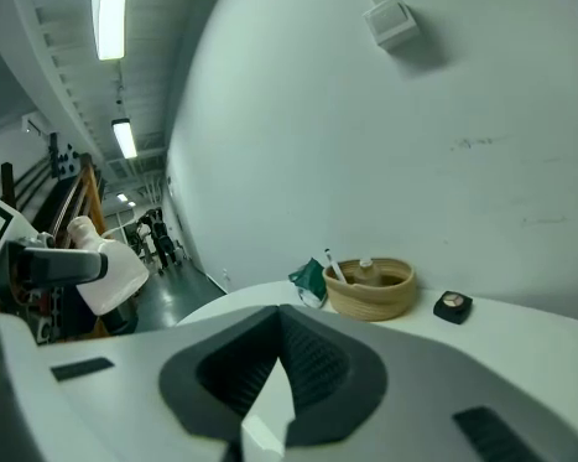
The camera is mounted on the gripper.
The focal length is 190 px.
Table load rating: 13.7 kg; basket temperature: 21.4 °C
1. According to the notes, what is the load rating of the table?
The table's load rating is 13.7 kg.
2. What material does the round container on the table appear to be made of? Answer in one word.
Wicker
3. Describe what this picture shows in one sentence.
A wide-angle view past a gripper shows a white table holding a woven basket with items in it, a green packet and a small black object, with a long room and ceiling lights in the background.
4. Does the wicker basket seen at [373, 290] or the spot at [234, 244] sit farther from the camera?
the spot at [234, 244]
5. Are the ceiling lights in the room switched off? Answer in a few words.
No, they are on.
